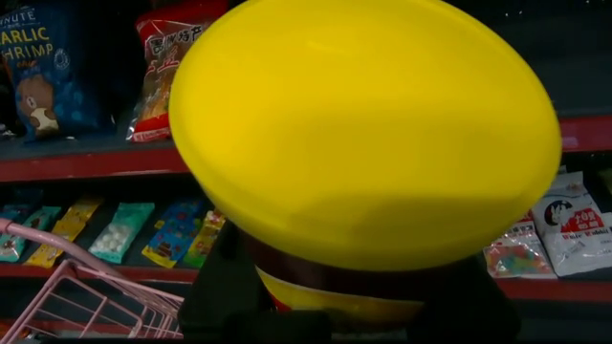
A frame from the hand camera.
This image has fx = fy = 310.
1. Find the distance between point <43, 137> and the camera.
Roughly 61.9 cm.
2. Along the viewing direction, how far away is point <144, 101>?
52.1 cm.
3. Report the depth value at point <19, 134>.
I'd estimate 67.7 cm.
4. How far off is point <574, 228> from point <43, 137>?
Roughly 111.4 cm in a straight line.
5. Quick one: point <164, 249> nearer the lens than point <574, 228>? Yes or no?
no
